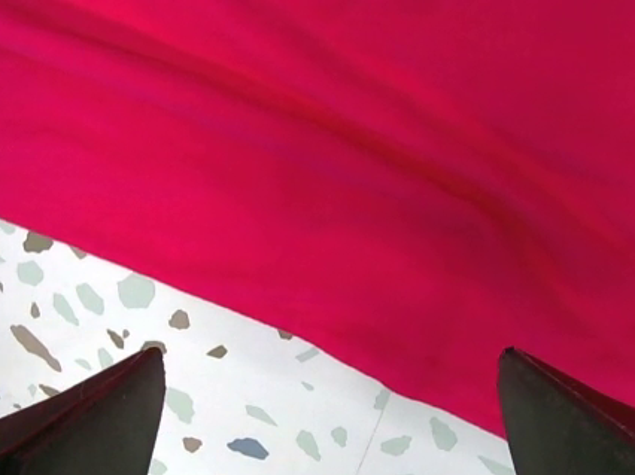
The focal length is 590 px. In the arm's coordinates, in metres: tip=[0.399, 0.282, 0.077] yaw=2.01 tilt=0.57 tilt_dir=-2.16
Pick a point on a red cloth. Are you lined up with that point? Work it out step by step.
Red cloth: at (428, 149)
Where the gripper would land: (388, 278)
Offset right in the picture: about 0.011 m
Offset up in the picture: about 0.045 m
Picture right, in the arm's axes = (cos(yaw), sin(yaw)) = (cos(2.01), sin(2.01)) = (-0.425, 0.905)
Picture up, in the arm's axes = (-sin(yaw), cos(yaw)) = (-0.905, -0.425)
Move = offset right * picture right + offset up * picture up = 0.011 * (-0.425, 0.905) + 0.045 * (-0.905, -0.425) = (-0.045, -0.009) m
Goal = tip + move = (0.399, 0.282) + (-0.045, -0.009) = (0.354, 0.273) m
Length of the move = sqrt((-0.045)^2 + (-0.009)^2) = 0.046 m
Lined up (within 0.02 m)? 0.046 >= 0.02, so no
